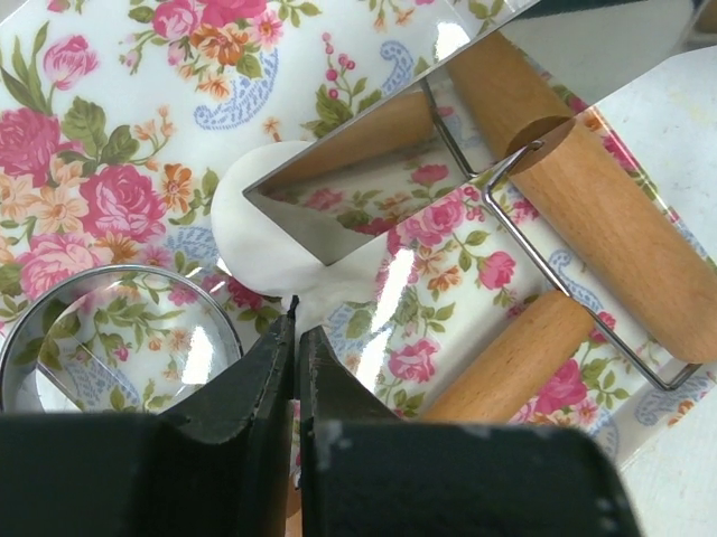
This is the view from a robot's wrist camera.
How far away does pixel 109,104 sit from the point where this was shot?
17 cm from the camera.

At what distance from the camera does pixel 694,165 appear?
Its depth is about 22 cm.

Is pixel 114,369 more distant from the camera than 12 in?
Nope

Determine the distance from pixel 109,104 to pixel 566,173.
Somewhere around 17 cm.

